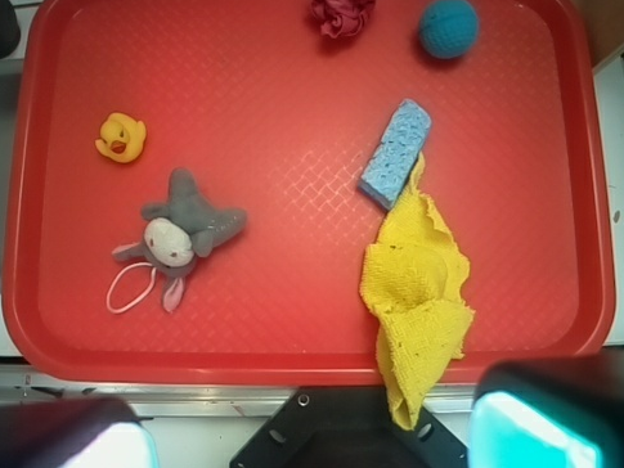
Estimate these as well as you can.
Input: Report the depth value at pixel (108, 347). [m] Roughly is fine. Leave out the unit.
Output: 0.28
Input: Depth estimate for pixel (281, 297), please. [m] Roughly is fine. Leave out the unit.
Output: 0.28
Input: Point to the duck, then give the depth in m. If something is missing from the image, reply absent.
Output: (120, 136), 0.28 m
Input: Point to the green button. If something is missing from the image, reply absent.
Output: absent
